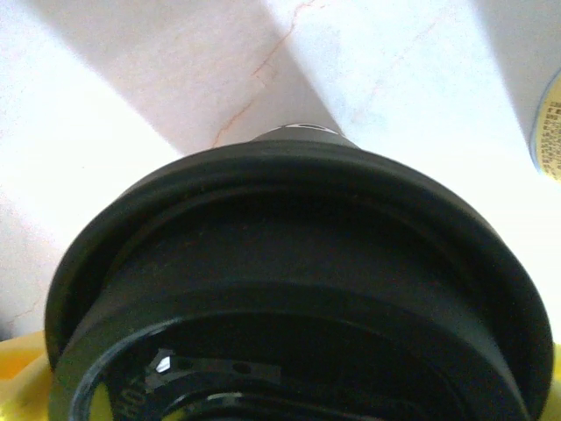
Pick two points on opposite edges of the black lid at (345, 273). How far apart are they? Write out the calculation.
Real size ~ 8.2 cm
Edges: (55, 273), (527, 273)
Apparent size = 527 - 55 = 472 px
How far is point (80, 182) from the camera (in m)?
0.167
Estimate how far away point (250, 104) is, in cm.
14.8
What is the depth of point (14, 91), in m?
0.151
